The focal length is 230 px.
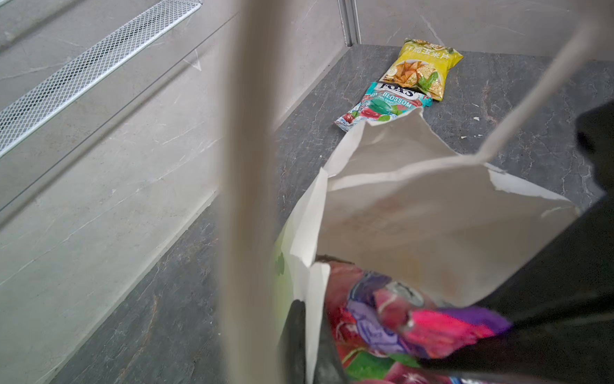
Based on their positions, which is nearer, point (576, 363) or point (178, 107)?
point (576, 363)

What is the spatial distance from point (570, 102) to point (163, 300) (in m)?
0.760

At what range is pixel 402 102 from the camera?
1.474 feet

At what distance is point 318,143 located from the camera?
509 millimetres

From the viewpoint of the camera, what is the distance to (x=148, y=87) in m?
0.392

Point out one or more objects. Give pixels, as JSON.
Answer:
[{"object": "white paper bag", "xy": [425, 219]}]

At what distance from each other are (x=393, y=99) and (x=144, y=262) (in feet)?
1.941

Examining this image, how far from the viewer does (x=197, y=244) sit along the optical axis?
0.474 metres

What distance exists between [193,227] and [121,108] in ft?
0.789

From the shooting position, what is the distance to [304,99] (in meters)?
0.608

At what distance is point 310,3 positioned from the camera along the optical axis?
0.563 metres

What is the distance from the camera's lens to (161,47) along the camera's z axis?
15.17 inches

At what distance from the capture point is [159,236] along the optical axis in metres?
0.501

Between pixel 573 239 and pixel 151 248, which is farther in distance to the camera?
pixel 151 248

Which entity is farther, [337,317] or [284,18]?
[284,18]

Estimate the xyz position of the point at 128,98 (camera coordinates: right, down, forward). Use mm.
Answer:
(-293, -144, 380)

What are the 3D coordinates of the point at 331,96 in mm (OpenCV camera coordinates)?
(63, -226, 580)

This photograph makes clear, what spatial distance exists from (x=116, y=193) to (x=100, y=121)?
0.390 ft
